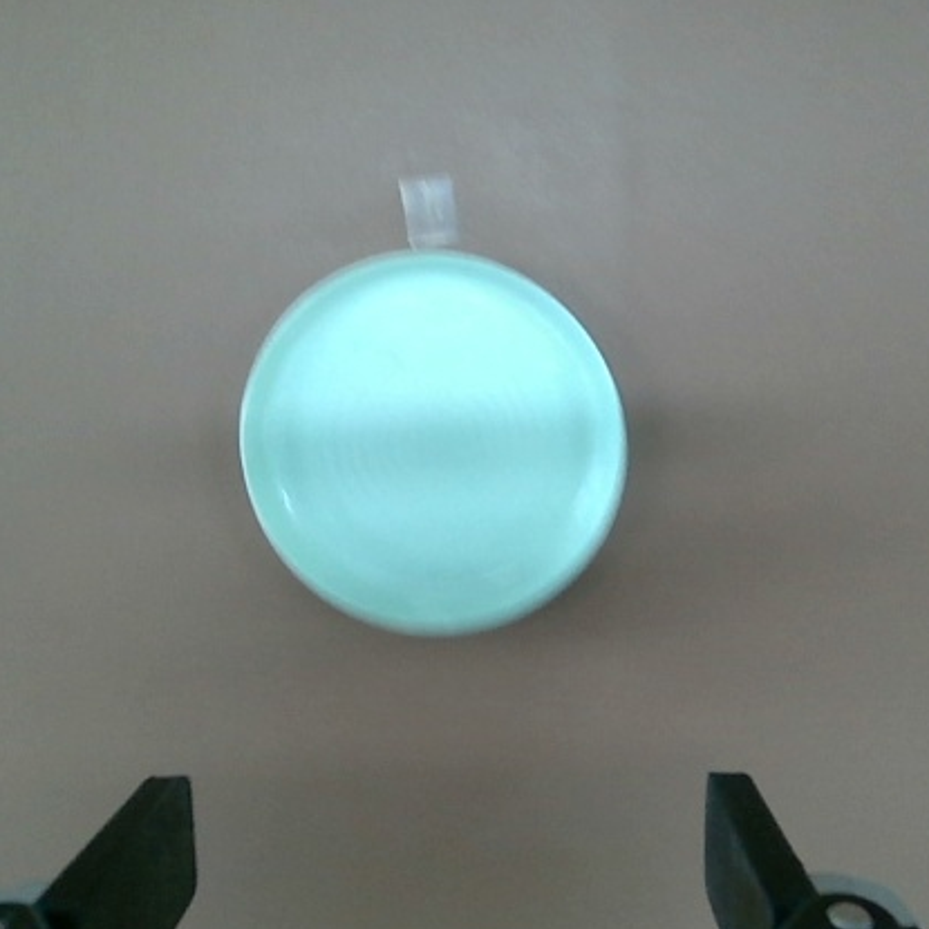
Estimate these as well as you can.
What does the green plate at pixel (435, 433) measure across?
~19.2 cm

